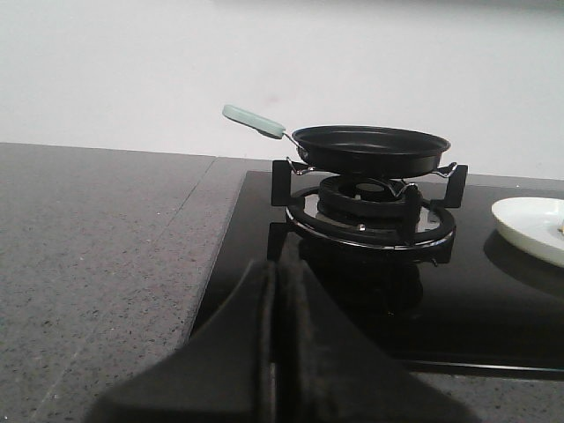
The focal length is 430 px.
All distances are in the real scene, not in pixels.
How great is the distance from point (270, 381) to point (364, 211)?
0.357 meters

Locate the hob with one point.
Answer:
(256, 251)

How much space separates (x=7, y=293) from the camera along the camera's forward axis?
0.302 m

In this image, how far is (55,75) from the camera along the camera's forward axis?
2.281 ft

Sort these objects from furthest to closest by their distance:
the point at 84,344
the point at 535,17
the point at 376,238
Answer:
1. the point at 535,17
2. the point at 376,238
3. the point at 84,344

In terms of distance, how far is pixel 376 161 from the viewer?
376 mm

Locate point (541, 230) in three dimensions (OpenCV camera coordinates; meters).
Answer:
(0.273, 0.041, 0.459)

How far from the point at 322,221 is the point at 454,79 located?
0.411 meters

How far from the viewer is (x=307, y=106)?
0.709 metres

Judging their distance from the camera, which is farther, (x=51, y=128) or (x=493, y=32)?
(x=51, y=128)

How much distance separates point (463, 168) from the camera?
47.4 centimetres

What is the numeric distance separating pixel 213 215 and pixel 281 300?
1.194ft

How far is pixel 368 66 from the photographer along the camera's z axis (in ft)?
2.260

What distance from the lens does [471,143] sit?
725 mm

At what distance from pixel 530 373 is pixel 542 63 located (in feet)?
1.949

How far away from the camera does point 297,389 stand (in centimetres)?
7.2

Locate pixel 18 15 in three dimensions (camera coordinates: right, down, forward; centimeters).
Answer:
(-40.5, -27.1, 66.7)

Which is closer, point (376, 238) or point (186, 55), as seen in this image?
point (376, 238)
